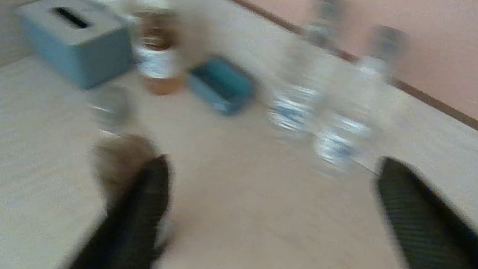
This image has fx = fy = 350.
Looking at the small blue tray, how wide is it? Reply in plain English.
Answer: Something like 3.3 in.
